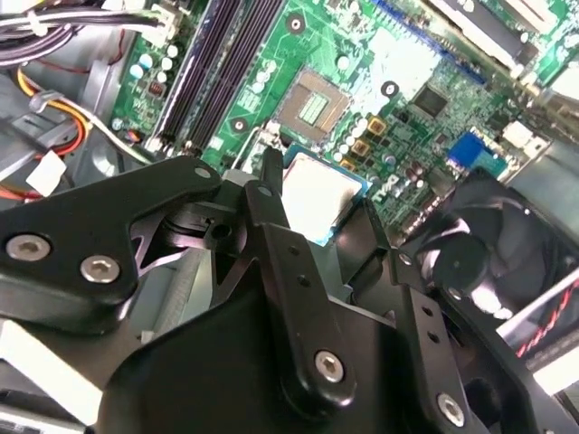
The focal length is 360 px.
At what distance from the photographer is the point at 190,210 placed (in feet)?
0.336

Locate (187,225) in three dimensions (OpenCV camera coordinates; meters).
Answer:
(-0.030, 0.003, 0.105)

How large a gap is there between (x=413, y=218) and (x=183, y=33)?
0.715 ft

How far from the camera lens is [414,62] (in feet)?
0.760

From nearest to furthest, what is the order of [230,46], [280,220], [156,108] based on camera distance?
[280,220]
[230,46]
[156,108]

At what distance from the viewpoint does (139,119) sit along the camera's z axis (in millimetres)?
249

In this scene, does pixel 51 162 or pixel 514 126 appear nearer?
pixel 51 162

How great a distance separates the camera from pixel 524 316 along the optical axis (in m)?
0.154

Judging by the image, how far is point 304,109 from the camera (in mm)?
244

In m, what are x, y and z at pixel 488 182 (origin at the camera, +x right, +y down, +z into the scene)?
(0.115, -0.019, 0.204)

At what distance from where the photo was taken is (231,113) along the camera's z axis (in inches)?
9.78

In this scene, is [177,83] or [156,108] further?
[156,108]

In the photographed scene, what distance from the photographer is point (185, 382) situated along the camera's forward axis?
0.056 meters

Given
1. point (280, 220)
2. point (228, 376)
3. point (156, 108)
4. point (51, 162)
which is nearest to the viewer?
point (228, 376)

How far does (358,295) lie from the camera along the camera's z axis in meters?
0.125

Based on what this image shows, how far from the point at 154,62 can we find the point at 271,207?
0.169m

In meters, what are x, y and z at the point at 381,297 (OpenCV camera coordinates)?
(0.028, 0.025, 0.109)

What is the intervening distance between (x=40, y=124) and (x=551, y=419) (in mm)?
281

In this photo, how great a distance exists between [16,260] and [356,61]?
22.2 cm

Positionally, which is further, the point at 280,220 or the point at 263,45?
the point at 263,45

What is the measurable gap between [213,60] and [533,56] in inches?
8.09

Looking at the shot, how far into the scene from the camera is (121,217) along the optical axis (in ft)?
0.251

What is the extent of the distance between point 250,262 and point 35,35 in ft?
0.564
